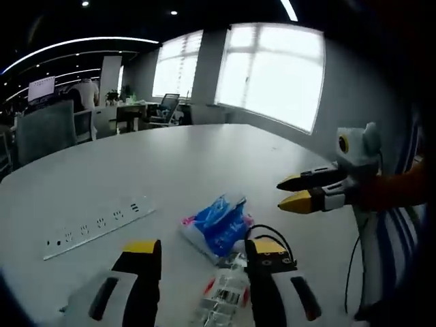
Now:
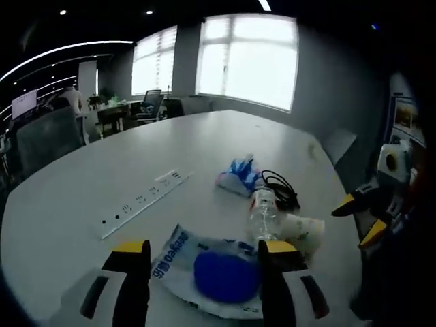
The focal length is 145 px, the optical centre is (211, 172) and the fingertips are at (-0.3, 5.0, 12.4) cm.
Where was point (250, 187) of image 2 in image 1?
[223, 250]
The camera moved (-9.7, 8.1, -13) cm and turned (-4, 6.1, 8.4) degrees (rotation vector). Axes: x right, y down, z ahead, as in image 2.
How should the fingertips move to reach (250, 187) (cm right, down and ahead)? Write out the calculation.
Match in image 1: (223, 250)
Lens distortion: too large to triangulate
Depth by eye ≈ 35.0 cm
Right of the camera ≈ 9.7 cm
Down from the camera ≈ 3.7 cm
Offset = (right, down, depth) - fingertips = (9.7, 3.7, 35.0) - (-0.3, 5.0, 12.4) = (10.0, -1.3, 22.6) cm
Between the fingers? no
